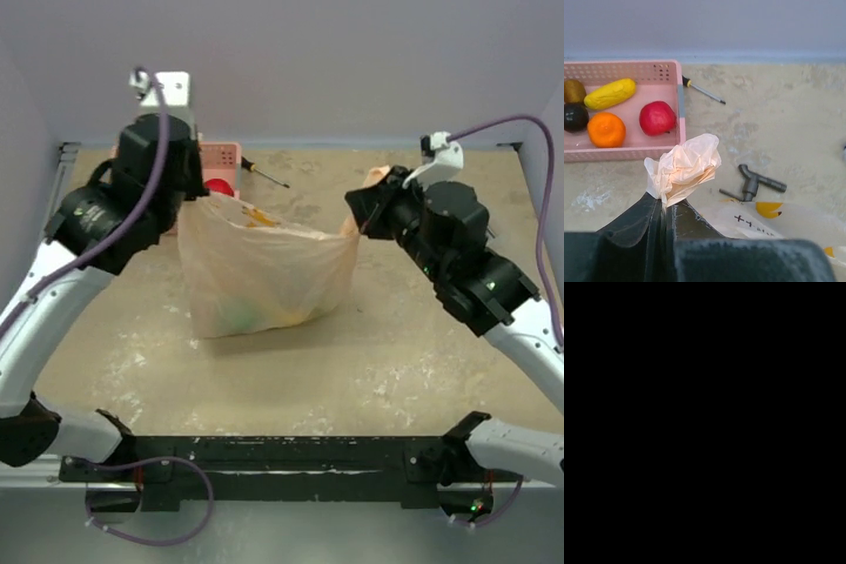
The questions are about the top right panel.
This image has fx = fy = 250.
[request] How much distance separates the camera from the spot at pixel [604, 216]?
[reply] 48.9 cm
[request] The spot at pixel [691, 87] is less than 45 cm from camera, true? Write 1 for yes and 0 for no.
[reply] 0
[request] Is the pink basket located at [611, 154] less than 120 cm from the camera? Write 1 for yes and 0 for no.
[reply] 1
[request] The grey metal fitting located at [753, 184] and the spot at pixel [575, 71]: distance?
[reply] 46.1 cm
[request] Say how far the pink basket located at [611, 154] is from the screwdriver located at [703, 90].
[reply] 27.1 cm
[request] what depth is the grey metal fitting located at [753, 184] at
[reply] 53.2 cm
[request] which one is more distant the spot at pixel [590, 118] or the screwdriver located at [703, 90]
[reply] the screwdriver located at [703, 90]
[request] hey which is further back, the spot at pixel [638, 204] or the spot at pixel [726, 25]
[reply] the spot at pixel [726, 25]
